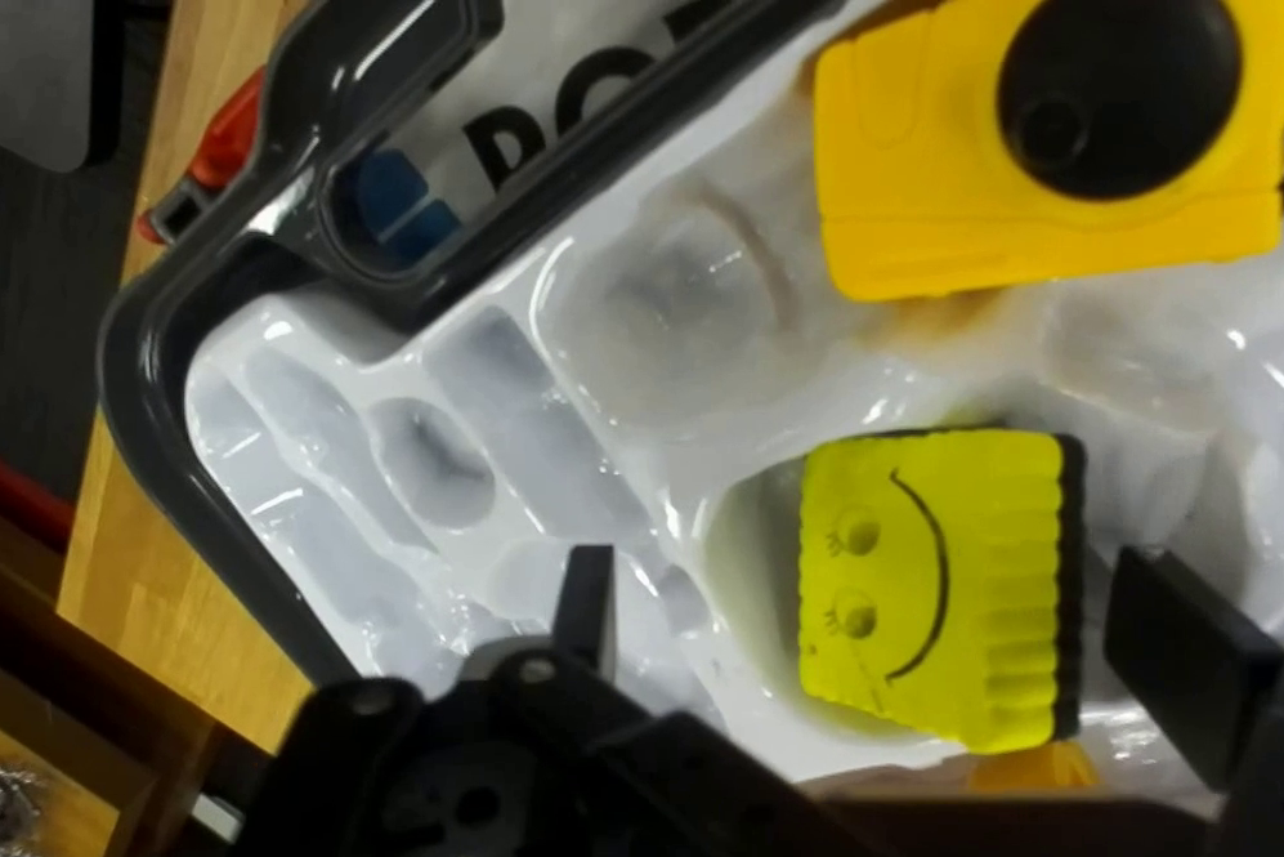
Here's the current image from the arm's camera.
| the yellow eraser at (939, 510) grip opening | 5 centimeters |
